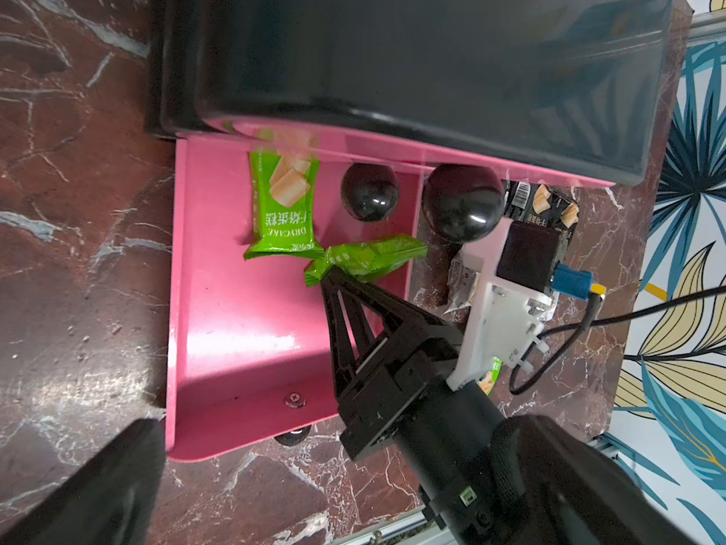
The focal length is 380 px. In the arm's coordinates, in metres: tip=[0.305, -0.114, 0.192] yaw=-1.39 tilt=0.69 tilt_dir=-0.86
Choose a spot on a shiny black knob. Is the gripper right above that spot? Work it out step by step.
Shiny black knob: at (368, 184)
Where the gripper would land: (183, 277)
Error right in the picture ≈ 0.068 m
Error up in the picture ≈ 0.053 m
Picture right, in the arm's axes = (cos(yaw), sin(yaw)) = (cos(-1.39), sin(-1.39)) = (0.180, -0.984)
Picture up, in the arm's axes = (-sin(yaw), cos(yaw)) = (0.984, 0.180)
Move = error right × picture right + error up × picture up = 0.068 × (0.180, -0.984) + 0.053 × (0.984, 0.180) = (0.064, -0.057) m
Target = tip + move = (0.305, -0.114) + (0.064, -0.057) = (0.369, -0.171) m
Distance to move = √(0.064² + (-0.057)²) = 0.086 m
Lined up (within 0.02 m)? 0.086 ≥ 0.02, so no
